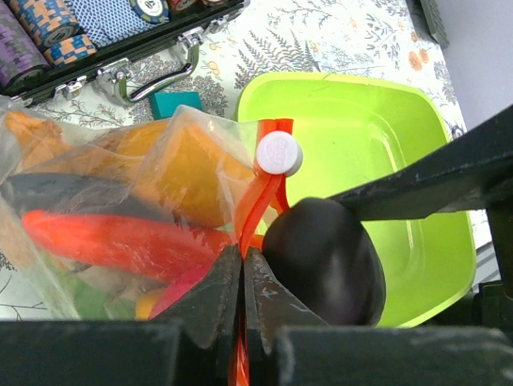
Between the spot at pixel (x=311, y=126) and the zipper seen at (x=260, y=199), the distance is 0.401m.
The camera is separated from the zipper seen at (x=260, y=199) by 0.142m.
Looking through the camera, the spot at pixel (x=110, y=200) is about 0.173m away.
